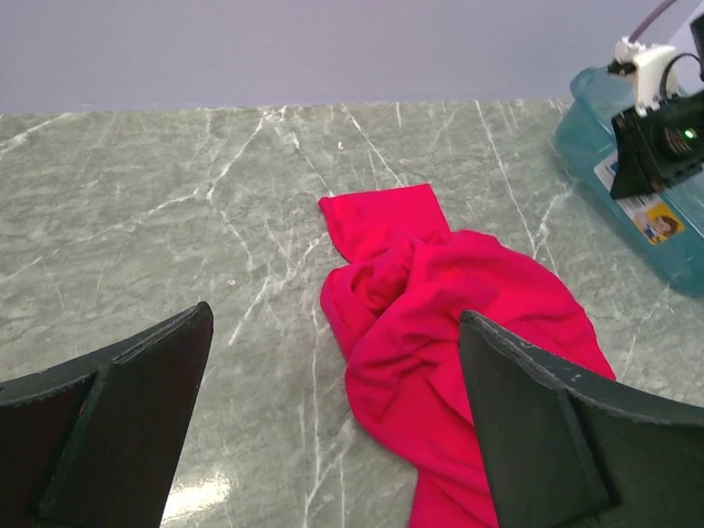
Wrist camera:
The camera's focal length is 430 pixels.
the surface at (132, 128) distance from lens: 20.4 inches
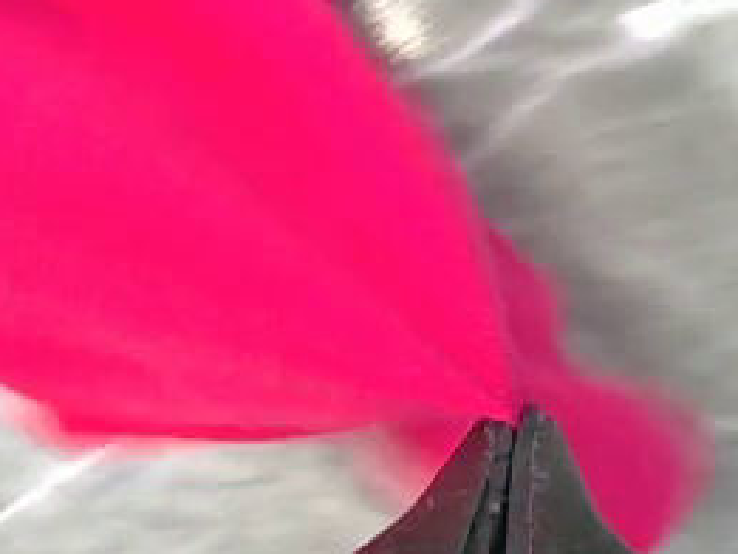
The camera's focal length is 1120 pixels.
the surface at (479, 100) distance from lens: 11.2 inches
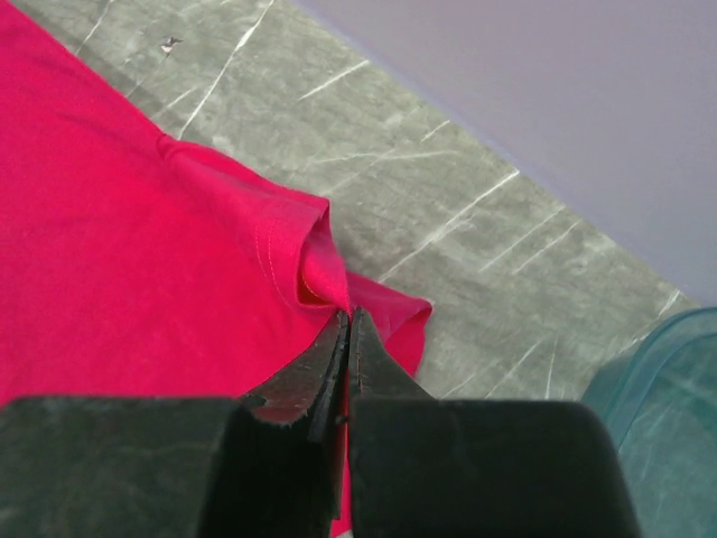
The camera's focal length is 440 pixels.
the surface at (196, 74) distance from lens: 13.2 inches
